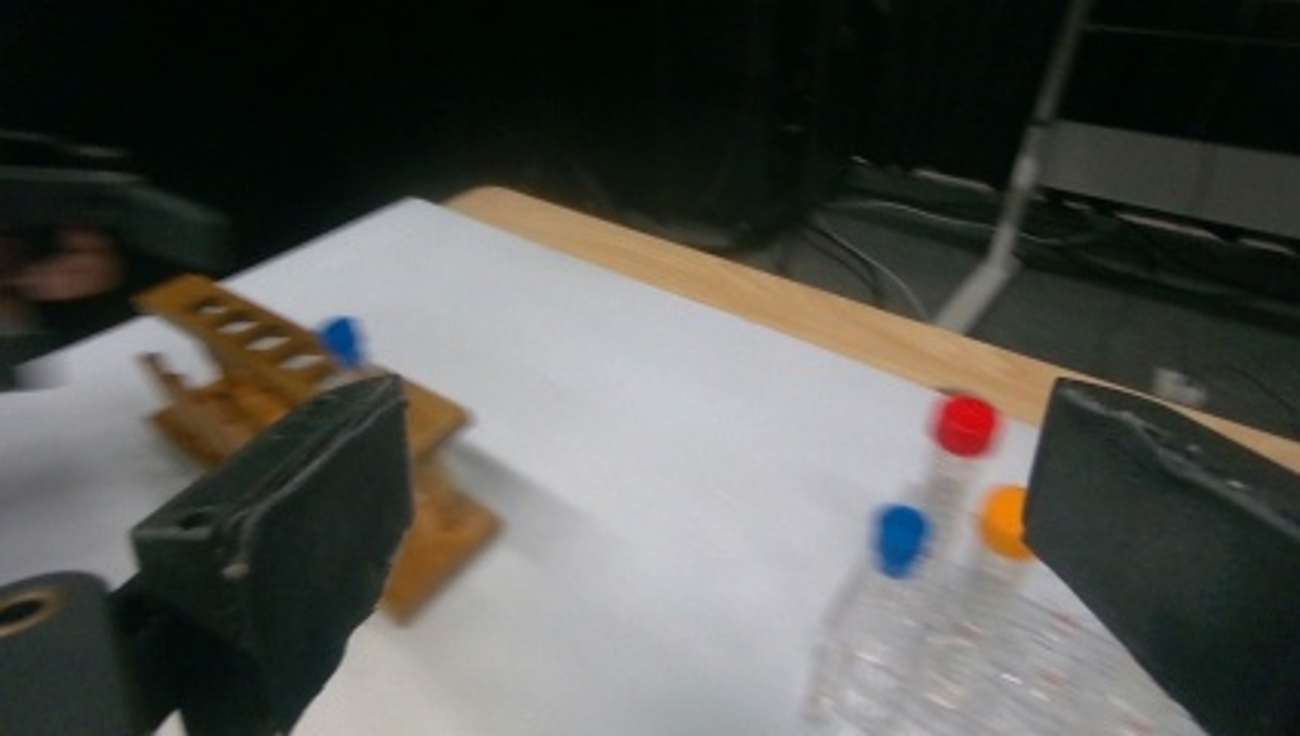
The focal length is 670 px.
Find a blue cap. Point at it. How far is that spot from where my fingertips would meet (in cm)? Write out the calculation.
Where the fingertips would meet: pixel (701, 406), depth ≈ 11.2 cm
Blue cap: pixel (899, 522), depth ≈ 20.0 cm
Forward = object depth - fingertip depth = 20.0 - 11.2 = 8.8 cm
Right of the fingertips ≈ 6.7 cm
Down from the fingertips ≈ 4.0 cm
Straight-line distance = sqrt(forward^2 + right^2 + down^2) = sqrt(8.8^2 + 6.7^2 + 4.0^2) = 11.8 cm
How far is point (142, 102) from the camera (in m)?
0.825
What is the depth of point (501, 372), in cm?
45.5
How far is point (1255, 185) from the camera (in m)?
1.290
